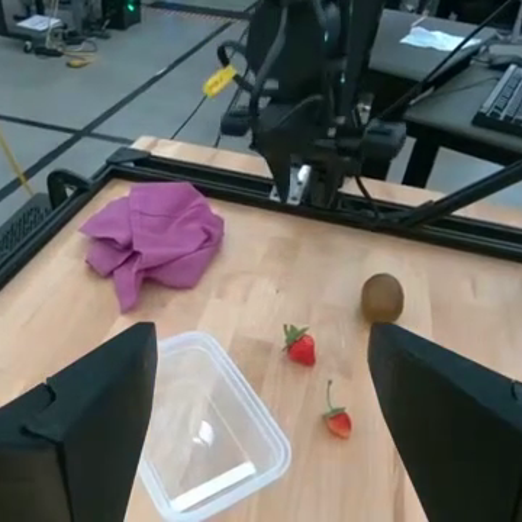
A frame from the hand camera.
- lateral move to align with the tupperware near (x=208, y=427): 2.7 cm to the left.
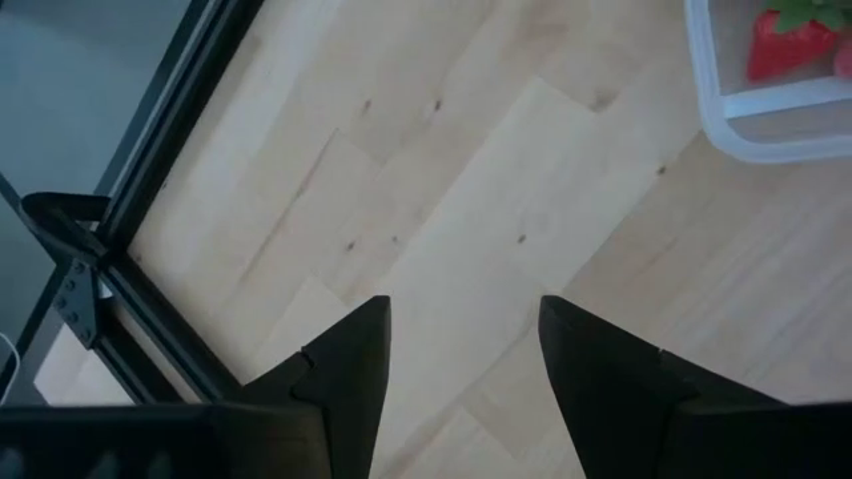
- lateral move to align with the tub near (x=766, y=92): 16.0 cm to the right.
